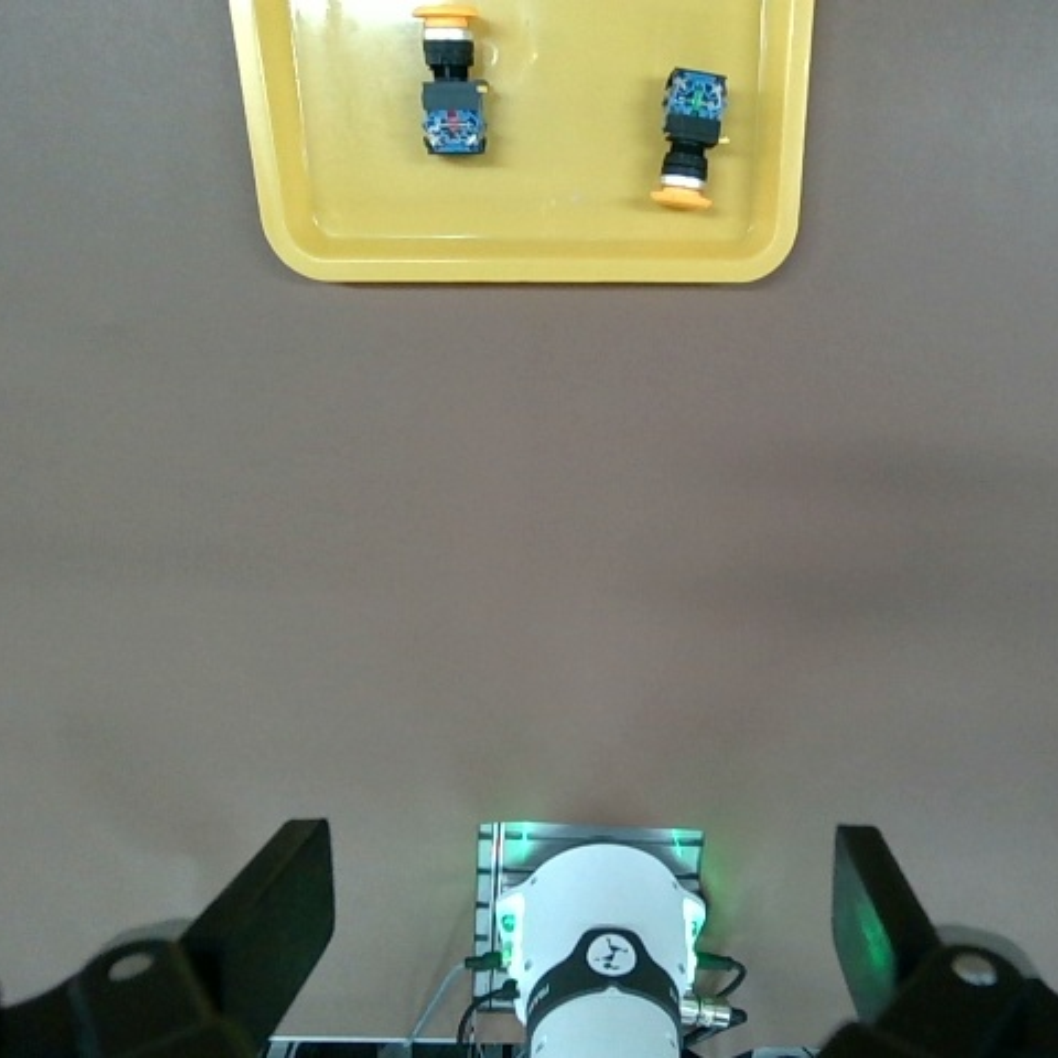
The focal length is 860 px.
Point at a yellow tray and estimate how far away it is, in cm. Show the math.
Location: (362, 208)
Edges: (252, 141), (803, 141)
Apparent size = 803 − 252 = 551 px
Real size ≈ 33.4 cm
Depth = focal length × real size / apparent size = 860 × 33.4 / 551 = 52.1 cm
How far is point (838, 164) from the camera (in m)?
0.558
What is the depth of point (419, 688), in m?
0.686
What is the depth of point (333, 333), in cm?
57.8
